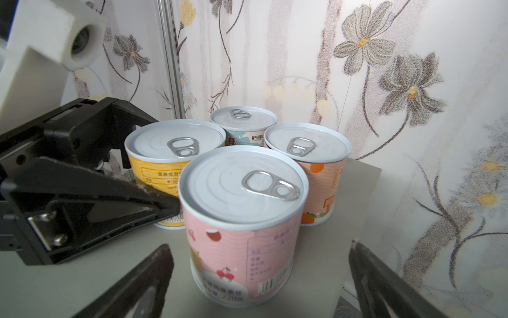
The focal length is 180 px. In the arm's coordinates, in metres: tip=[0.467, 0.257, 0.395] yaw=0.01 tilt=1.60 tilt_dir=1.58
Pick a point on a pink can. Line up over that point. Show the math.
Pink can: at (241, 198)
Where the gripper would land: (258, 255)
Error right in the picture: about -0.011 m
Error up in the picture: about 0.011 m
Picture right, in the arm's axes = (cos(yaw), sin(yaw)) = (cos(0.01), sin(0.01)) = (1.000, 0.010)
Picture up, in the arm's axes = (-sin(yaw), cos(yaw)) = (-0.010, 1.000)
Move = error right * picture right + error up * picture up = -0.011 * (1.000, 0.010) + 0.011 * (-0.010, 1.000) = (-0.011, 0.011) m
Goal = tip + move = (0.467, 0.257) + (-0.011, 0.011) = (0.456, 0.268) m
Length of the move = sqrt((-0.011)^2 + 0.011^2) = 0.016 m
Already lined up (within 0.02 m)? 0.016 < 0.02, so yes
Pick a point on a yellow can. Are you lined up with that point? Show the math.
Yellow can: at (164, 143)
Where the gripper would land: (258, 255)
Error right in the picture: about -0.076 m
Error up in the picture: about 0.068 m
Picture right, in the arm's axes = (cos(yaw), sin(yaw)) = (cos(0.01), sin(0.01)) = (1.000, 0.010)
Picture up, in the arm's axes = (-sin(yaw), cos(yaw)) = (-0.010, 1.000)
Move = error right * picture right + error up * picture up = -0.076 * (1.000, 0.010) + 0.068 * (-0.010, 1.000) = (-0.077, 0.067) m
Goal = tip + move = (0.467, 0.257) + (-0.077, 0.067) = (0.390, 0.324) m
Length of the move = sqrt((-0.077)^2 + 0.067^2) = 0.102 m
Lined up (within 0.02 m)? 0.102 >= 0.02, so no
